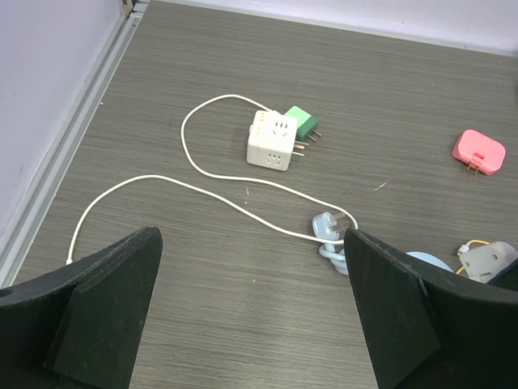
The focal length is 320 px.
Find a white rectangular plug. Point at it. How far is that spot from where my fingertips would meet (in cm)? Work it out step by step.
Where the fingertips would meet: at (252, 235), depth ≈ 14.9 cm
White rectangular plug: at (272, 134), depth ≈ 39.9 cm
Forward = object depth - fingertip depth = 39.9 - 14.9 = 25.0 cm
Right of the fingertips ≈ 1.9 cm
Down from the fingertips ≈ -9.6 cm
Distance = √(forward² + right² + down²) = √(25.0² + 1.9² + (-9.6)²) = 26.8 cm
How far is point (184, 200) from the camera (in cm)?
41.2
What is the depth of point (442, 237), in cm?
41.4
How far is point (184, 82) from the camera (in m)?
0.503
